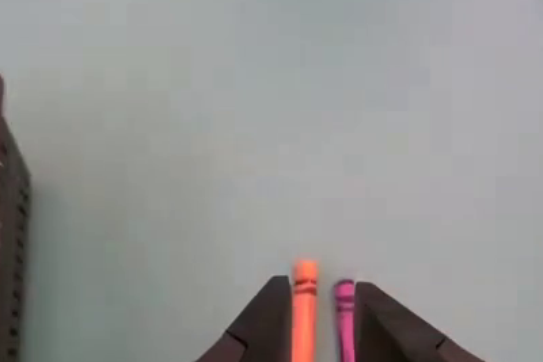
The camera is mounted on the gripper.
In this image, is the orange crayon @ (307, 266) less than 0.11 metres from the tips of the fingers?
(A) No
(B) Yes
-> (B) Yes
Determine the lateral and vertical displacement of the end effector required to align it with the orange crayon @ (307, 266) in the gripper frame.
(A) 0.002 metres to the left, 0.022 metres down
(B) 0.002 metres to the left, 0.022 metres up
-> (A) 0.002 metres to the left, 0.022 metres down
